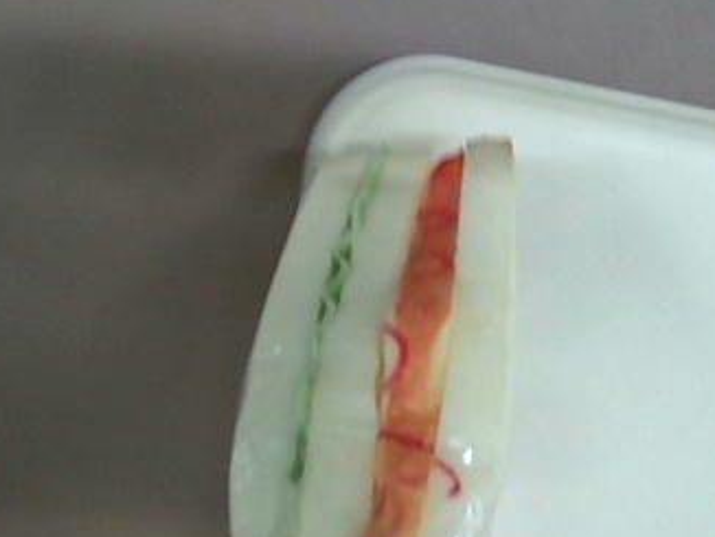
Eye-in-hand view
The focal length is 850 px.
Question: Determine whether the sandwich @ <378, 452> is positioned at a distance of less than 20 cm from the camera.
Options: Yes | No
Answer: Yes

Question: Please compute the straight-line distance between the sandwich @ <378, 452> and the spot at <551, 169>.
Options: 19.0 cm | 8.4 cm | 12.6 cm | 28.6 cm
Answer: 12.6 cm

Question: Can you tell if the spot at <51, 494> is more than 40 cm away from the camera?
Options: Yes | No
Answer: No

Question: How far do you reckon the spot at <595, 198> is from the spot at <619, 150>?
Answer: 1.5 cm

Question: The spot at <551, 169> is how far from the camera?
Options: 42.2 cm | 75.4 cm | 23.6 cm
Answer: 23.6 cm

